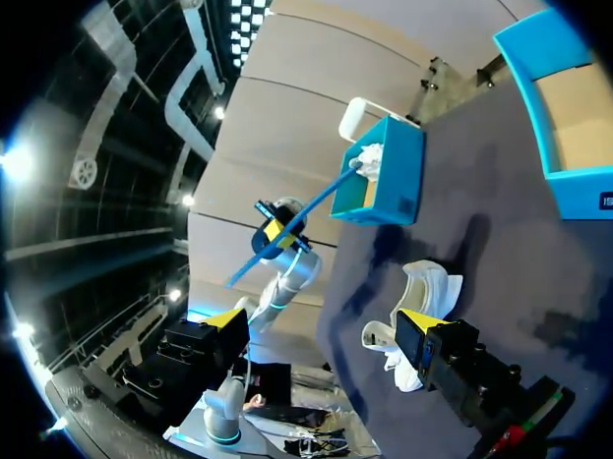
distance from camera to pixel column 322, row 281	7 ft
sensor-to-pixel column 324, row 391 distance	4 ft
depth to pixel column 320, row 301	7 ft
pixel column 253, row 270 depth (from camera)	6 ft
